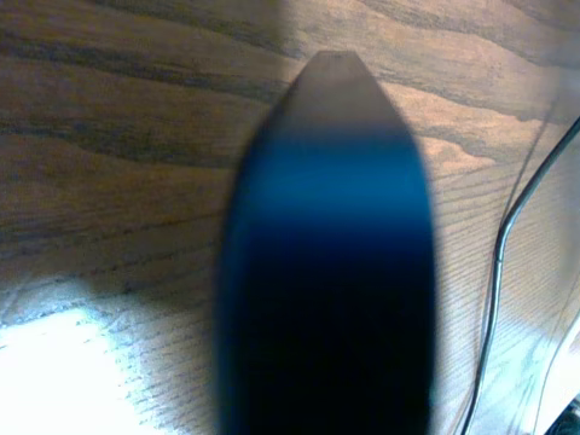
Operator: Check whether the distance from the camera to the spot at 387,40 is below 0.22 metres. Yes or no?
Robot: Yes
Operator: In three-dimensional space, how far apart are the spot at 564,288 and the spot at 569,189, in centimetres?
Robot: About 12.8 centimetres
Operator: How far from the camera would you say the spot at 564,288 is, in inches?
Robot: About 13.2 inches
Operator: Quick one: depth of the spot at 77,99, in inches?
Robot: About 3.1 inches
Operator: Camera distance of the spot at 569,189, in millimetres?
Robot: About 256 millimetres
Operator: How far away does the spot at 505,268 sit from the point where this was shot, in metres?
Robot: About 0.233 metres
